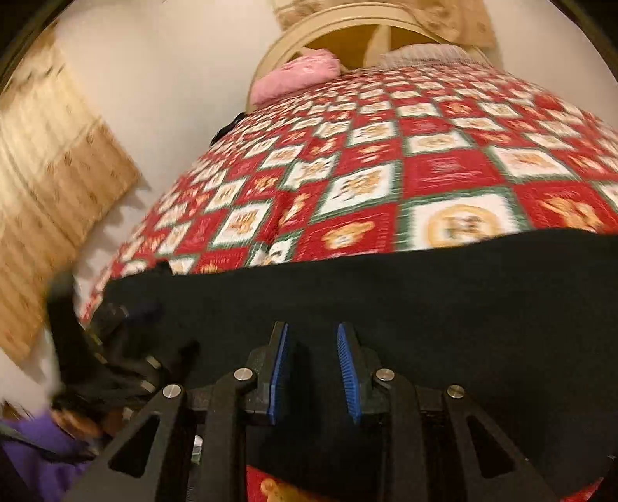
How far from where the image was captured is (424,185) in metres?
0.20

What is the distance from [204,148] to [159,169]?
1.771ft

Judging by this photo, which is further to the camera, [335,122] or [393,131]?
[335,122]

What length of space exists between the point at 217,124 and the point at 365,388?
7.954ft

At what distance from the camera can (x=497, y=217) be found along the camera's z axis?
0.13m

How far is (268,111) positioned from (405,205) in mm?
1243

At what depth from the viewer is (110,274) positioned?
1.783 ft

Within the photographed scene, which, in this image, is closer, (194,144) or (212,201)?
(212,201)

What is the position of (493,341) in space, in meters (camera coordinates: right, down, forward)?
(0.092, 0.043, 0.086)

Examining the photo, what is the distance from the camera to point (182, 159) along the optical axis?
1.75 meters

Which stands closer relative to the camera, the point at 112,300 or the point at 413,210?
the point at 413,210

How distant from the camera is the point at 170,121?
5.233 ft

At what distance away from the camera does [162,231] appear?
510mm

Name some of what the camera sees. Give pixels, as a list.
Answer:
- tan curtain [48,185]

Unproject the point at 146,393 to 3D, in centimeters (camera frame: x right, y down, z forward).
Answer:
(-13.0, 11.0, 13.2)

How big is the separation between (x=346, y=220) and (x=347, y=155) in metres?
0.18

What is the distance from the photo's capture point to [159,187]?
156.7cm

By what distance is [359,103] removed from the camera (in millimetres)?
585
